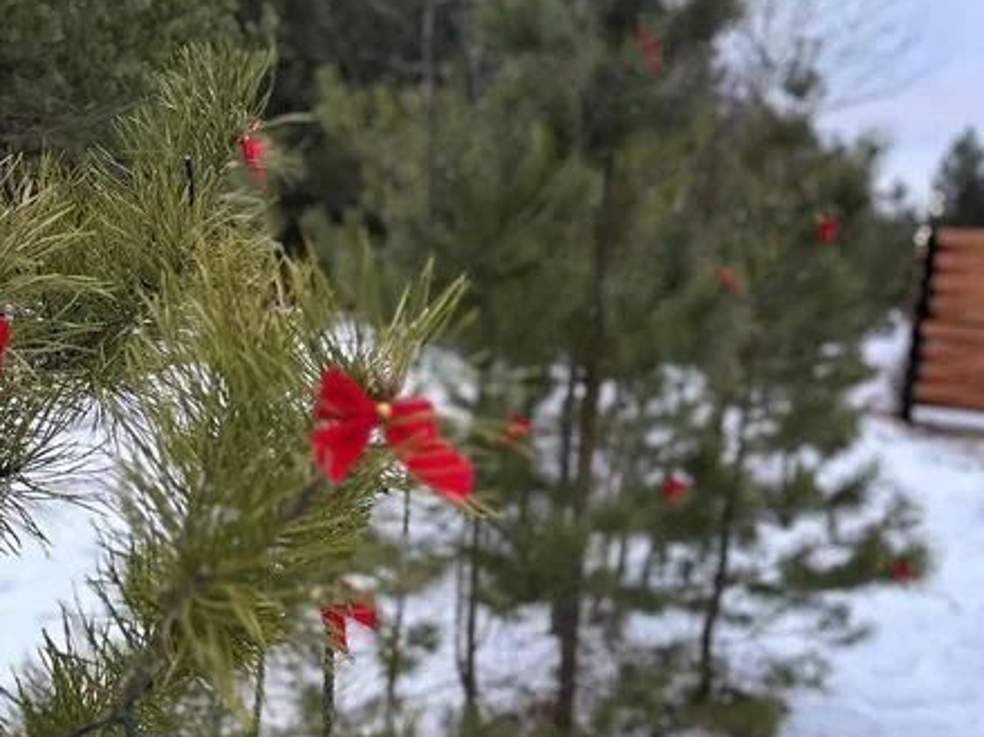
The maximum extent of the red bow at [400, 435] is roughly 9.0 cm.
